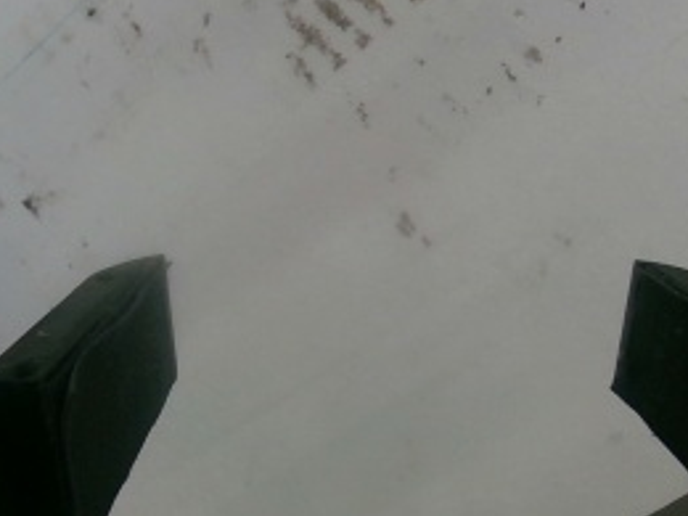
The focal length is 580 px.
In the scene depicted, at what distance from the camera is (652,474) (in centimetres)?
23.9

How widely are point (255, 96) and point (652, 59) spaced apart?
0.464 feet

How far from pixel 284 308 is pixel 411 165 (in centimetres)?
7.4

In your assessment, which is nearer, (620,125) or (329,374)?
(620,125)

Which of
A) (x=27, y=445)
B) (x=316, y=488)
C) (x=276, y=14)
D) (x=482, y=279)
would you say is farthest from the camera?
(x=316, y=488)

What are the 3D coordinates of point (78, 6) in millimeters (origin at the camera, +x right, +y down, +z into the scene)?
(-95, -90, 202)

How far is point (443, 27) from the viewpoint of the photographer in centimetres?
20.0

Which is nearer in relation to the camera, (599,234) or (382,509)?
(599,234)

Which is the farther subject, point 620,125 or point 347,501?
point 347,501

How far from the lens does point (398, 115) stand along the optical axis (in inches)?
8.18

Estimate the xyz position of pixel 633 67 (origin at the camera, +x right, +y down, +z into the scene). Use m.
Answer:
(0.102, -0.067, 0.202)

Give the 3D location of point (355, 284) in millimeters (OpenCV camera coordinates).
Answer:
(5, 10, 223)

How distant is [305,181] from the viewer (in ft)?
0.703

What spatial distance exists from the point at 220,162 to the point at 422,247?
0.082 metres

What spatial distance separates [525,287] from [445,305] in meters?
0.031

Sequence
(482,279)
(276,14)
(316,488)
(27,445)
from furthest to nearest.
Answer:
(316,488) > (482,279) > (276,14) > (27,445)

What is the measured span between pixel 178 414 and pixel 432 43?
0.176 m

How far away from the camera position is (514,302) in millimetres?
223

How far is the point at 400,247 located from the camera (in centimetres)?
21.9

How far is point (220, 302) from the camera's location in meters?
0.227

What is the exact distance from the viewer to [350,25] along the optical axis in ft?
0.659

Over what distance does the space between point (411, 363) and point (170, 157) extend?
123mm

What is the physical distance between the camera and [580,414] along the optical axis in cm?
23.4
